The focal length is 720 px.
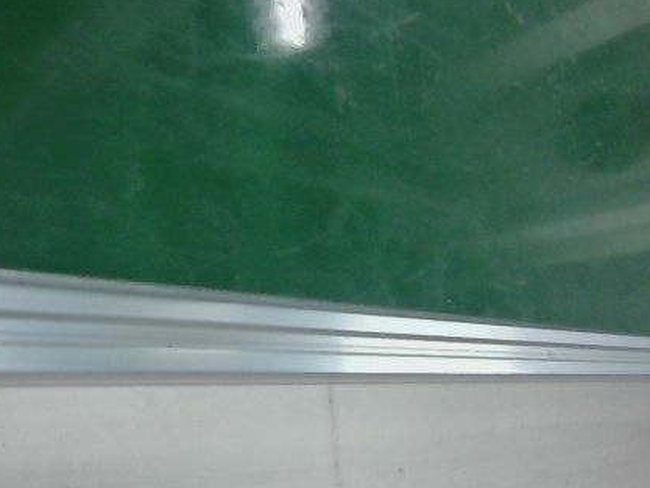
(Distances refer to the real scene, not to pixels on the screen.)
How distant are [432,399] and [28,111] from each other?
461 millimetres

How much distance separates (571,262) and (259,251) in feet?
0.607

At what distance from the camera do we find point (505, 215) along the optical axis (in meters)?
0.298

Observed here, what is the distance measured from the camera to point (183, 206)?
182 millimetres

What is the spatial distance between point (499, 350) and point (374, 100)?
0.341 ft

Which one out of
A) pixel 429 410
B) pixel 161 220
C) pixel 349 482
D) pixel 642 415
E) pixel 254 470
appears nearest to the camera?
pixel 161 220

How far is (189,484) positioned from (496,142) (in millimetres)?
248

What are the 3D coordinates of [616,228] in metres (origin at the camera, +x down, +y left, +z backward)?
(-0.007, -0.147, -0.375)

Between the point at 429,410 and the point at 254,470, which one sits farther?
the point at 429,410

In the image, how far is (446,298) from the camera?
0.257m

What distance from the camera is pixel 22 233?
150mm

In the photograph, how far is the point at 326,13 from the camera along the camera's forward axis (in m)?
0.241

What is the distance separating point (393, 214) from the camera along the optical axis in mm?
244

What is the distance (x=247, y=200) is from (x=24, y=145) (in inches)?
2.47

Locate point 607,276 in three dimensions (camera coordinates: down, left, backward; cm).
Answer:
(1.6, -13.6, -35.5)

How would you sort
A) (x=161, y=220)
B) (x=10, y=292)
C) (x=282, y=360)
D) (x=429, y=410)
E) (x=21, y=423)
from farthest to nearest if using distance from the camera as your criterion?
1. (x=429, y=410)
2. (x=21, y=423)
3. (x=282, y=360)
4. (x=161, y=220)
5. (x=10, y=292)

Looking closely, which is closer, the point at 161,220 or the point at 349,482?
the point at 161,220

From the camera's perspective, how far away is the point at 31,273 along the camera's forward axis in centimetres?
15.0

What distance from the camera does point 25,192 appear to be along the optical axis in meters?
0.152

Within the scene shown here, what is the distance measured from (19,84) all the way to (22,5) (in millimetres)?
19

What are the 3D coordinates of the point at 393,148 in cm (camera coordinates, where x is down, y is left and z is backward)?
(-3.2, -2.3, -25.1)

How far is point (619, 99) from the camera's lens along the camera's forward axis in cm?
41.1

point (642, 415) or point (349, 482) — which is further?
point (642, 415)
